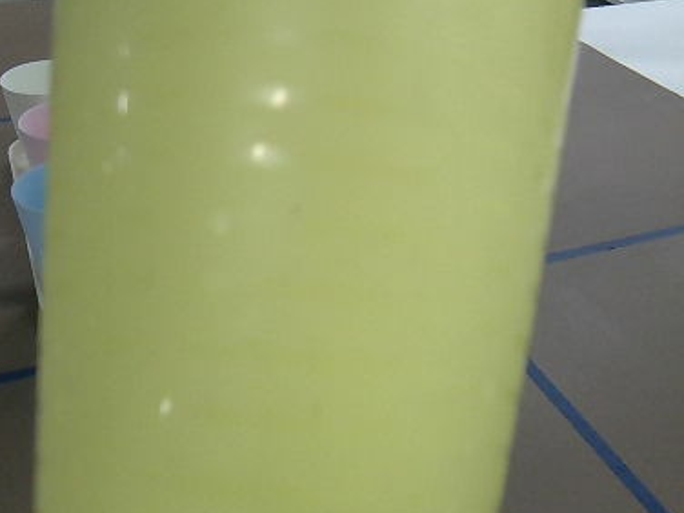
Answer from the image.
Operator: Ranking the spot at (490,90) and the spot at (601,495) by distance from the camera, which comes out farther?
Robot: the spot at (601,495)
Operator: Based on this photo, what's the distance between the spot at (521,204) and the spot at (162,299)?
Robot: 5.9 cm
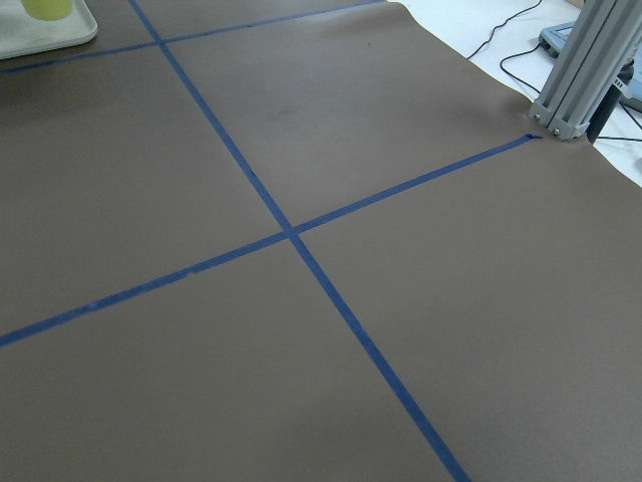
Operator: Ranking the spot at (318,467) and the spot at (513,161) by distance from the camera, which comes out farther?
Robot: the spot at (513,161)
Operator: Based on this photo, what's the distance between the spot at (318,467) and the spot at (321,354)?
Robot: 8.4 cm
